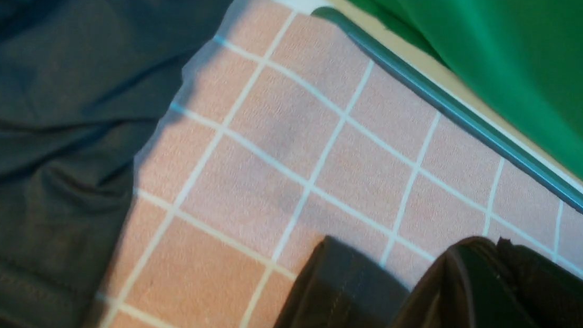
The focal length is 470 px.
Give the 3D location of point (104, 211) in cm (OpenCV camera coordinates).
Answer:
(-7.0, 1.8, 18.0)

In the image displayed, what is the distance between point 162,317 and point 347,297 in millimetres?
76

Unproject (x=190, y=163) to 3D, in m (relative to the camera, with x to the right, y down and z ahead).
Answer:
(-0.042, 0.000, 0.200)

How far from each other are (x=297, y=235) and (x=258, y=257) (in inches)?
0.79

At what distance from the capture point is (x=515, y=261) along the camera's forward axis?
0.103 metres

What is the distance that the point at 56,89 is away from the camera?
0.178 m

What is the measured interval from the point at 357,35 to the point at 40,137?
0.153m

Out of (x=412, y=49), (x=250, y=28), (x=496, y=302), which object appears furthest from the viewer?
(x=412, y=49)

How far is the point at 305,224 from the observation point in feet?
0.697

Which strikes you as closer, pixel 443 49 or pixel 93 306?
pixel 93 306

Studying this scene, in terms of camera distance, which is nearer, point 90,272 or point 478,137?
point 90,272

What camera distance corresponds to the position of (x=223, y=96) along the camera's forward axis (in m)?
0.212

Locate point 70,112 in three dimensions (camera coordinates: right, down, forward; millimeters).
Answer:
(-81, -19, 179)

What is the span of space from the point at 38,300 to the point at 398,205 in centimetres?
15.6

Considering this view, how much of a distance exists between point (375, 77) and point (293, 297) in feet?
0.390

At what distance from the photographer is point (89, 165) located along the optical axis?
0.180m

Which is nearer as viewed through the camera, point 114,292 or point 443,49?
point 114,292

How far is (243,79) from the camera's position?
0.218 meters

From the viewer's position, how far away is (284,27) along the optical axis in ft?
0.761

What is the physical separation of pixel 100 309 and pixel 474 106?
211 millimetres

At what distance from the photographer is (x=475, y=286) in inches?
3.74

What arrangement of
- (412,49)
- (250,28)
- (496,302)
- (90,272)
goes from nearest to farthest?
(496,302) < (90,272) < (250,28) < (412,49)

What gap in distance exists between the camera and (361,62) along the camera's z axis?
0.801 ft
